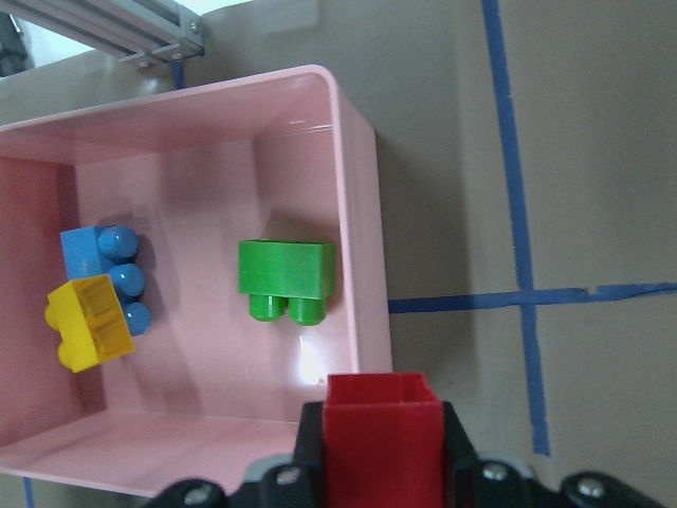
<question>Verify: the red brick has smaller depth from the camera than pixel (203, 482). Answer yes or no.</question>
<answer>No.</answer>
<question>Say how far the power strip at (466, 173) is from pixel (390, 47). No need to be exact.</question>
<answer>This image doesn't seem to have a power strip in it.</answer>
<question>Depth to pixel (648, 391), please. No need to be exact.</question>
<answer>300 millimeters.</answer>
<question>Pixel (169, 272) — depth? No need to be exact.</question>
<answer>409 millimeters.</answer>
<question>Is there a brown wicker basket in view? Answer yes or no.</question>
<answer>No.</answer>
